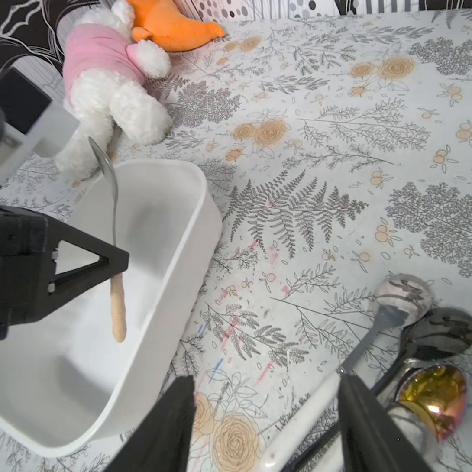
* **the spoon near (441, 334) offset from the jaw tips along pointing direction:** 3.5 in
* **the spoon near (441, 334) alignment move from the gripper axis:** right 4.7 in, down 2.6 in
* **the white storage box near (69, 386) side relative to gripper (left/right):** left
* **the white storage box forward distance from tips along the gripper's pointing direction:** 4.9 in
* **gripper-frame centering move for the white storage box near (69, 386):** left 7.7 in, down 6.8 in
